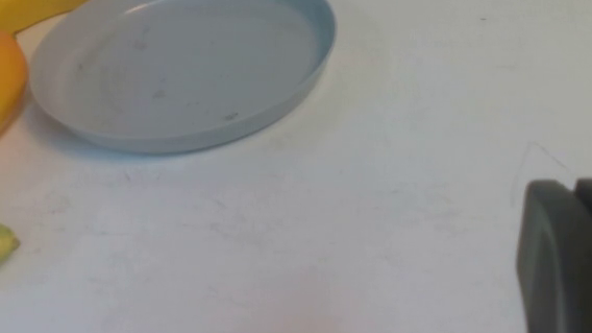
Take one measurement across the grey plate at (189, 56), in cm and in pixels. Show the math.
Real size ≈ 19.0 cm
Edges: (30, 88), (334, 34)
Apparent size = √((334 − 30)² + (88 − 34)²) = 309 px
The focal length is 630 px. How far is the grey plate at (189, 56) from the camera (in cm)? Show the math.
Depth = focal length × real size ÷ apparent size = 630 × 19.0 ÷ 309 = 38.7 cm
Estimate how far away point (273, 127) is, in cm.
36.5
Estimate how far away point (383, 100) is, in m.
0.380
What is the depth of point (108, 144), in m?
0.348
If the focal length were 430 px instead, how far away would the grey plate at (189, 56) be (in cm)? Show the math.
Depth = focal length × real size ÷ apparent size = 430 × 19.0 ÷ 309 = 26.4 cm
